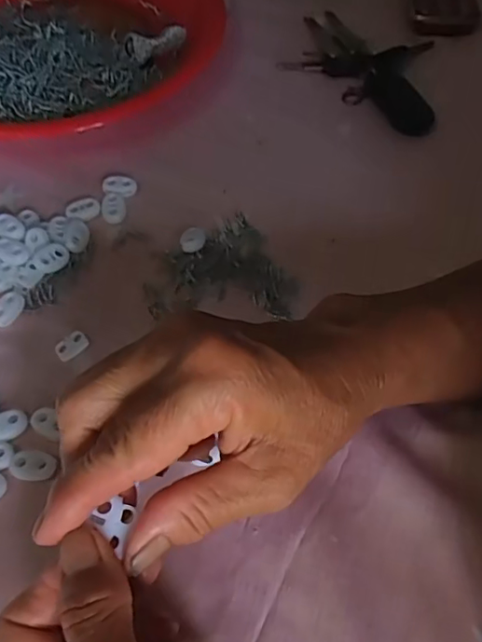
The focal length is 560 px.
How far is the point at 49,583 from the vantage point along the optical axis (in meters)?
0.184

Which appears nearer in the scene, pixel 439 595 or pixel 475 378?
pixel 439 595

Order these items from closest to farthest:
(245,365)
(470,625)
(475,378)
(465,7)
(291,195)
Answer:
1. (245,365)
2. (470,625)
3. (475,378)
4. (291,195)
5. (465,7)

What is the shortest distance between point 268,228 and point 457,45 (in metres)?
0.251

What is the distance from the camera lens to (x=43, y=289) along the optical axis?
0.343 meters

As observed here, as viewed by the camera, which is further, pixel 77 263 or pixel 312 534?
pixel 77 263

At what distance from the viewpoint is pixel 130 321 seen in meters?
0.327

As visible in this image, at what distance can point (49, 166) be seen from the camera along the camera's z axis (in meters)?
0.401

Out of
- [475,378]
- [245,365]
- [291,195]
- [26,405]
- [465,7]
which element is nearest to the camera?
[245,365]

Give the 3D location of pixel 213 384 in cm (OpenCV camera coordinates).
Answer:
(-0.9, 2.1, 18.0)

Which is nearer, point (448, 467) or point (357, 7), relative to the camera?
point (448, 467)

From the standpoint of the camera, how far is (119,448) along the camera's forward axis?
179 mm

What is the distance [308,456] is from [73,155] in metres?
0.288

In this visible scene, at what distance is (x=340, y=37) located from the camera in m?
0.489

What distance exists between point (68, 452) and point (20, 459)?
9.4 cm

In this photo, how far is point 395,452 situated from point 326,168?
217 millimetres

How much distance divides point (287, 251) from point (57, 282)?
141 millimetres

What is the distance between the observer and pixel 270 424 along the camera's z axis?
0.196m

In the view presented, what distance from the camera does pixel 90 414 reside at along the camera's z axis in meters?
0.194

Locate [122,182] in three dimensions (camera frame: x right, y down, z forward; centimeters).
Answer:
(-7.7, -8.8, 38.6)

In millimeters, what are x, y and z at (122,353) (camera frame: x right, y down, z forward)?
(-43, 13, 203)

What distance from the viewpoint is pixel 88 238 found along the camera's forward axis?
1.200ft

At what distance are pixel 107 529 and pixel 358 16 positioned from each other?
1.586ft
